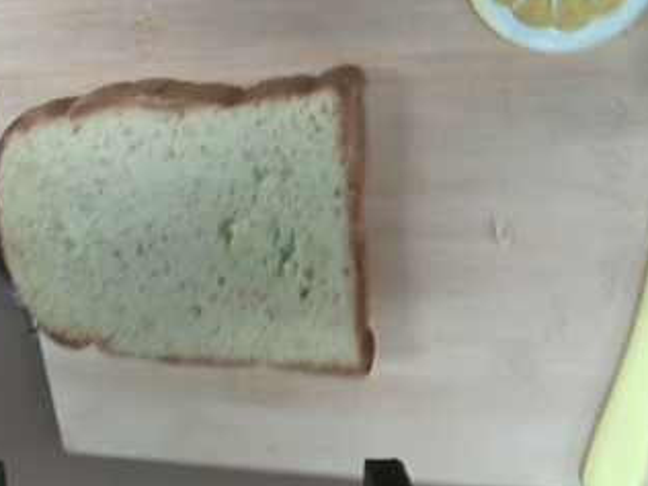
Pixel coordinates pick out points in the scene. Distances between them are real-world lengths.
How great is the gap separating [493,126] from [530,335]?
0.272 feet

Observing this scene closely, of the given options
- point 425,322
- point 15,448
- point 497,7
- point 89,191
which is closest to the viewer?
point 497,7

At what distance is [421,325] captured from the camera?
1.025 ft

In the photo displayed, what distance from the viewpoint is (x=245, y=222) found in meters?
0.28

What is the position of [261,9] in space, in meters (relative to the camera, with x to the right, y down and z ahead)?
(-0.022, -0.080, 0.267)

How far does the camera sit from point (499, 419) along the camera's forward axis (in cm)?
32.5

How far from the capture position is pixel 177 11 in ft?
0.89

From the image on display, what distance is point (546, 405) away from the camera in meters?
0.32

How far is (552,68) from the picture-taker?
263 mm

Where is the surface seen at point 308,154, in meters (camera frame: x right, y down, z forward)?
(-0.006, -0.030, 0.270)

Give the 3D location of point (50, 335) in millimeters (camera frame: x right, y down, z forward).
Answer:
(-112, 38, 318)

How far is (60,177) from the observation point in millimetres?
285

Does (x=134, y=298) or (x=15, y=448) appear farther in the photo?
(x=15, y=448)

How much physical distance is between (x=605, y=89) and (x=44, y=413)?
28.3 centimetres

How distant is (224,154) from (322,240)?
46 mm

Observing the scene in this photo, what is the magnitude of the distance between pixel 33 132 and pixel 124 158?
0.04 metres

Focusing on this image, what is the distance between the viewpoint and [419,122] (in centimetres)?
27.7

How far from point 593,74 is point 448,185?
0.06 meters

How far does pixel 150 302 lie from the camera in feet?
1.00

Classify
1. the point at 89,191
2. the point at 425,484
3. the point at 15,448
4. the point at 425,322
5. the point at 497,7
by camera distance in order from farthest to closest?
the point at 15,448
the point at 425,484
the point at 425,322
the point at 89,191
the point at 497,7

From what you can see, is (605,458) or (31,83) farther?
(605,458)

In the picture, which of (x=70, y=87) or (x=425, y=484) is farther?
(x=425, y=484)

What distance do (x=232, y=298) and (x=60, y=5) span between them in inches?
4.92
